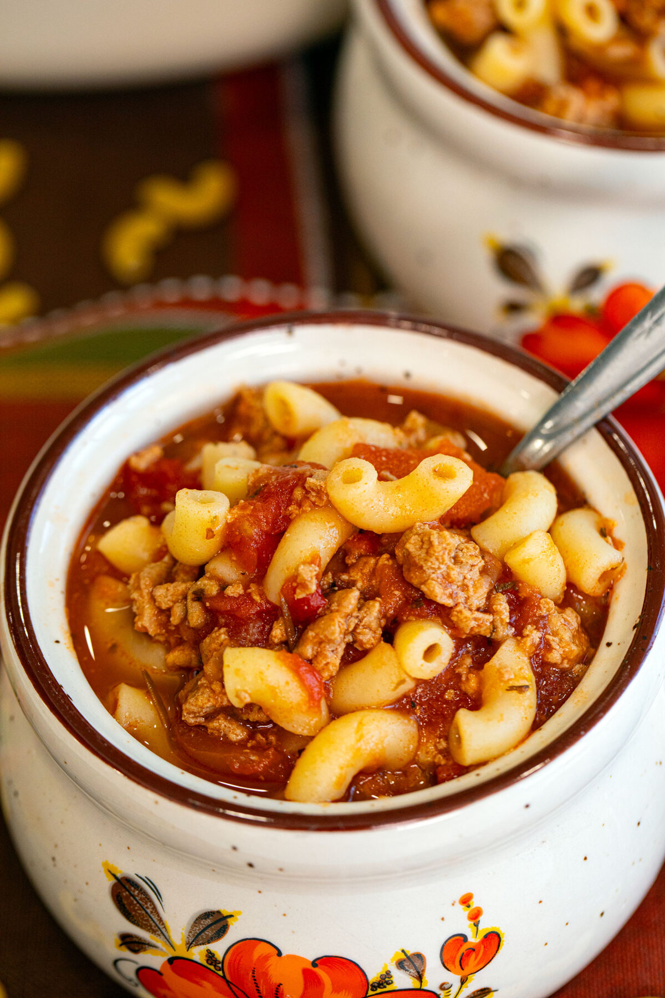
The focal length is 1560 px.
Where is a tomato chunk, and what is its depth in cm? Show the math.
Location: (264, 518)
Endpoints: (238, 564), (296, 462)
Apparent size = √((296 - 238)² + (564 - 462)²) = 117 px
Actual size ≈ 2.1 cm
Depth = focal length · actual size / apparent size = 1560 · 2.1 / 117 = 28.0 cm
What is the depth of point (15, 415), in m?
0.380
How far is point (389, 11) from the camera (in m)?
0.369
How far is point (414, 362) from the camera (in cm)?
31.8
